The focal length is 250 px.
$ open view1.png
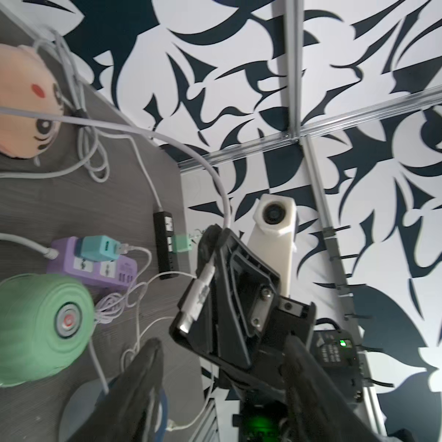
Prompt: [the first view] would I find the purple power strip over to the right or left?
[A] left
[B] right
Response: [A]

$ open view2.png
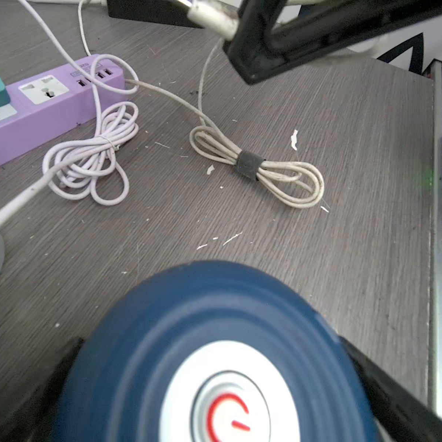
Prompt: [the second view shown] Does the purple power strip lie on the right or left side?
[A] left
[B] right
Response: [A]

